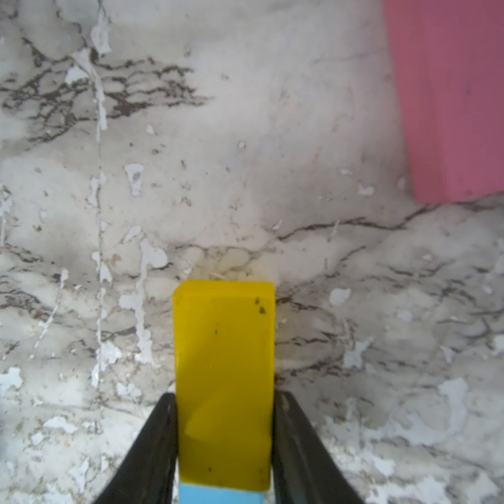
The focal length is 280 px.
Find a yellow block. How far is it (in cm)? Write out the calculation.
Pixel: (224, 313)
Edge pixels: (176, 385), (273, 386)
Span in the image = sqrt((273 - 176)**2 + (386 - 385)**2) = 97 px
True span ~ 2.8 cm
Distance from the camera = focal length * true span / span in the image = 280 * 2.8 / 97 = 8.1 cm
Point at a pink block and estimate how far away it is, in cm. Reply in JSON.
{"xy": [479, 55], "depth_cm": 6.4}
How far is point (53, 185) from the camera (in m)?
0.099
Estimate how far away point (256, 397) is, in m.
0.082
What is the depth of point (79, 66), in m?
0.091
